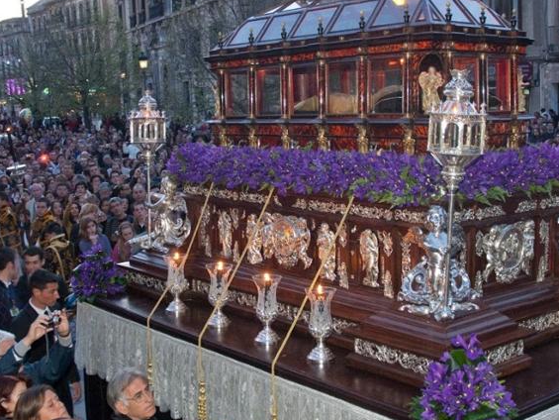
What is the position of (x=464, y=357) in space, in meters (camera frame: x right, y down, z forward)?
(1.10, 0.87, 4.52)

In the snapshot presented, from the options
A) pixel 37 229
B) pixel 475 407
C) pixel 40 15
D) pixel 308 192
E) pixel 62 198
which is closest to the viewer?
pixel 475 407

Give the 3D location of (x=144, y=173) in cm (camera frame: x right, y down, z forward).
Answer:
(-272, -73, 1508)

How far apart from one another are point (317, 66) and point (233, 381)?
306 centimetres

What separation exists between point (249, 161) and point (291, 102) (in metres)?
0.94

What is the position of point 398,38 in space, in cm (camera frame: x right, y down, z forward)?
(102, -148, 639)

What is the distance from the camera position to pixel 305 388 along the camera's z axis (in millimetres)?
5475

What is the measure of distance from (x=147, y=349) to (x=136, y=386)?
8.07ft

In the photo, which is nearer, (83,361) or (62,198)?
(83,361)

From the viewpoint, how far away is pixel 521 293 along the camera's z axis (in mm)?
6116

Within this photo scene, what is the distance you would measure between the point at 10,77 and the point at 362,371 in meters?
47.2

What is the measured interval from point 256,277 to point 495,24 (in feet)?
10.5

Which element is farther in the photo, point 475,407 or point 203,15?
point 203,15

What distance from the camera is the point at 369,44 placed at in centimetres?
663

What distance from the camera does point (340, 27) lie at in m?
7.04

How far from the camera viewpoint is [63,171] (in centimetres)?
1629

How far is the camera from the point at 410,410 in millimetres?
4732

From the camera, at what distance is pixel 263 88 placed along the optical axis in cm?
793

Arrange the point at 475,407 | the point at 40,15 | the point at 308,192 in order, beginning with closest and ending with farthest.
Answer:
the point at 475,407 → the point at 308,192 → the point at 40,15

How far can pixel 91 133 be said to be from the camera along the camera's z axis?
31495mm

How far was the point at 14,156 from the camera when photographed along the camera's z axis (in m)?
24.9

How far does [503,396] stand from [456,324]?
720 millimetres

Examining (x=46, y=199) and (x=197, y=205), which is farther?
(x=46, y=199)
